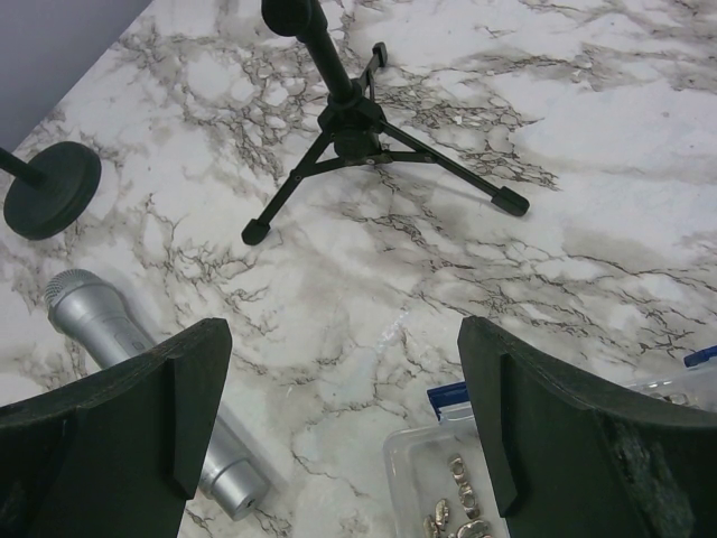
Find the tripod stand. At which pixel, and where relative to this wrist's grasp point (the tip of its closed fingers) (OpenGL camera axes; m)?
(359, 135), offset (0.005, 0.104, -0.122)

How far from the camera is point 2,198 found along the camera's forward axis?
1.561ft

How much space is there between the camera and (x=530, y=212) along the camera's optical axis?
27.7 cm

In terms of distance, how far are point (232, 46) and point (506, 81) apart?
11.34 inches

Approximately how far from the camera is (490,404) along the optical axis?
0.392 ft

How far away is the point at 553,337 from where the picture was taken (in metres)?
0.243

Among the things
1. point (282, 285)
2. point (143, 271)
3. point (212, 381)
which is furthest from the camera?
point (143, 271)

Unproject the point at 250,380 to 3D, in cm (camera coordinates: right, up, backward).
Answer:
(-7.4, -7.3, -29.3)

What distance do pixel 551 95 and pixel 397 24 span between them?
0.160 metres

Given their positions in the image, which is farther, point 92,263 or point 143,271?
point 92,263

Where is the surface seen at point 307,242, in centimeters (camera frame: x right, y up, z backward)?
(-3.9, 2.1, -32.2)

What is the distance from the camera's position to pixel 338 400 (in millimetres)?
269

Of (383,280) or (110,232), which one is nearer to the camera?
(383,280)

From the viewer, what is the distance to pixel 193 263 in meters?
0.350

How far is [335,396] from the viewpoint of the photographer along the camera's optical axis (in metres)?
0.270

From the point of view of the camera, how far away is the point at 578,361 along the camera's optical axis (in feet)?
0.769

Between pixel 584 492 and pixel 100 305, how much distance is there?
33.4 centimetres

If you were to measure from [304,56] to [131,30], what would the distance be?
27.8cm
